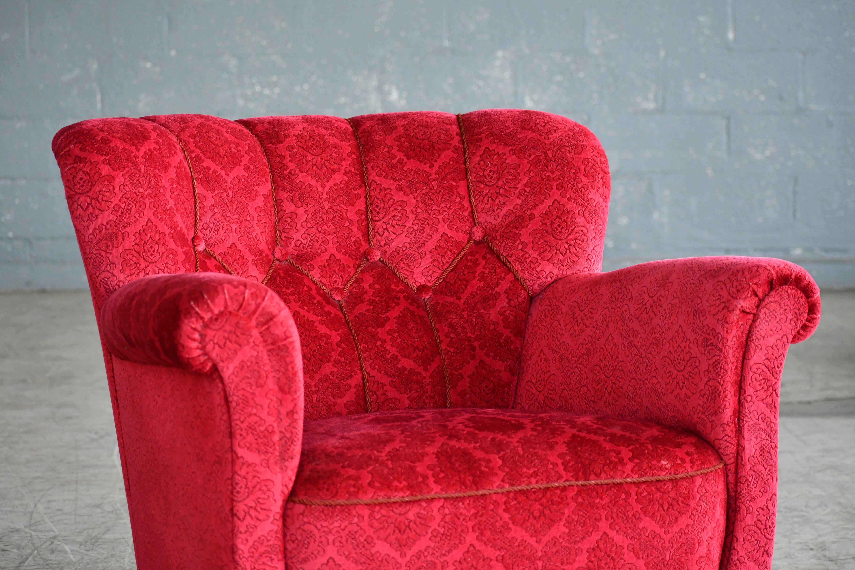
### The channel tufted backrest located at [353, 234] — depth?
1.76 metres

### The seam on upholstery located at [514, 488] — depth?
1.36 metres

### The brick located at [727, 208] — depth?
3.92 metres

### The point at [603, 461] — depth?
1.39 metres

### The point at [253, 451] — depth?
1.32 metres

